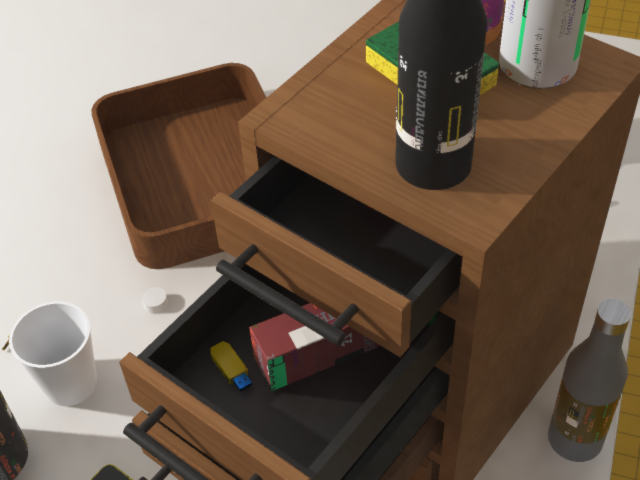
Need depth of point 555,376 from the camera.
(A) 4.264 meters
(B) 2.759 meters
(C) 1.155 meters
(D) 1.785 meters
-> C
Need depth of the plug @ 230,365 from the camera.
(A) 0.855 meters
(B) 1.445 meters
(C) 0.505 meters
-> A
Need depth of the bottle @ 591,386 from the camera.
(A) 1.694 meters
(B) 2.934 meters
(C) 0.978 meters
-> C
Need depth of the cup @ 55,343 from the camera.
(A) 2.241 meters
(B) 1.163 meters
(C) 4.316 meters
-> B
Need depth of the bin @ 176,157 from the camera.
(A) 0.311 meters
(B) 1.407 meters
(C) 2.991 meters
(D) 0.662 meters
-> B
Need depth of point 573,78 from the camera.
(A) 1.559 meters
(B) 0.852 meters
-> B
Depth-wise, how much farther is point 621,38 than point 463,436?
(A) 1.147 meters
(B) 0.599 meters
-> B
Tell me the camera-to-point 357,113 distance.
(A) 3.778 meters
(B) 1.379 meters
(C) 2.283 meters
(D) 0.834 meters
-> D
